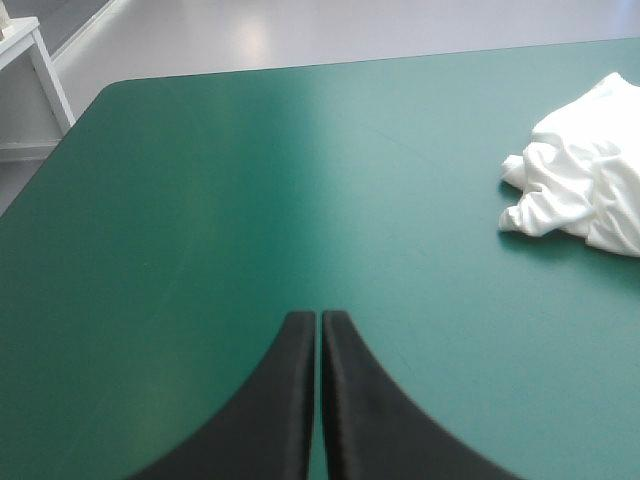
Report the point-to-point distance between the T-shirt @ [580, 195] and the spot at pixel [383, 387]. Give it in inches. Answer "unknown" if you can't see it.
14.0 inches
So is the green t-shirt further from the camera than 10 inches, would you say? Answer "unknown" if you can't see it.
unknown
